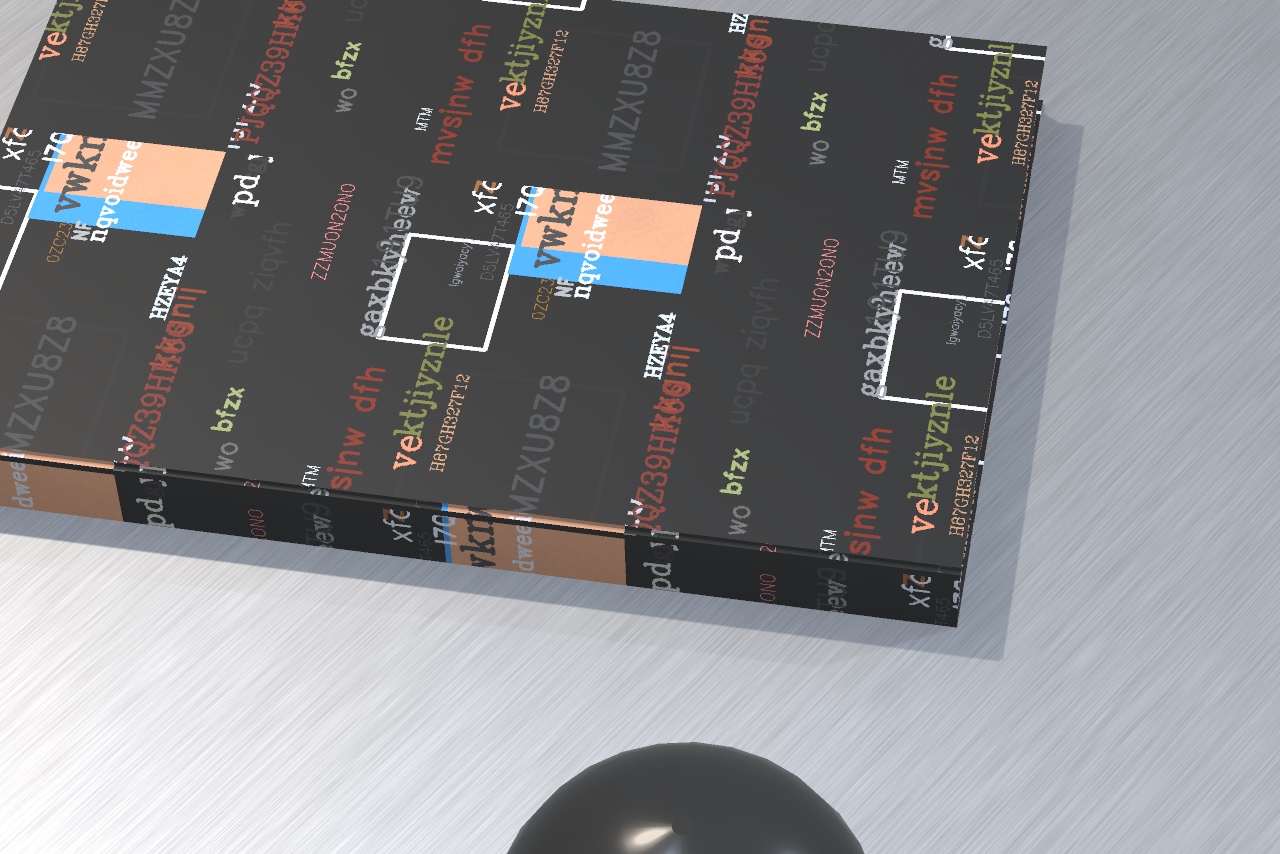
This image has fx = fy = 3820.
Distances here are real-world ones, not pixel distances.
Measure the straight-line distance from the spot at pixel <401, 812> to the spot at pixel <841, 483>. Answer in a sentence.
The direct distance between the spot at pixel <401, 812> and the spot at pixel <841, 483> works out to 10.5 cm.
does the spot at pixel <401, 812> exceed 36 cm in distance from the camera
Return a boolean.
True
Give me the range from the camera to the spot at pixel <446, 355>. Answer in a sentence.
The distance between the camera and the spot at pixel <446, 355> comes out to 74.8 cm.
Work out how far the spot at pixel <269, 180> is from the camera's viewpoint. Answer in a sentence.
In this image, the depth of the spot at pixel <269, 180> is roughly 78.1 cm.
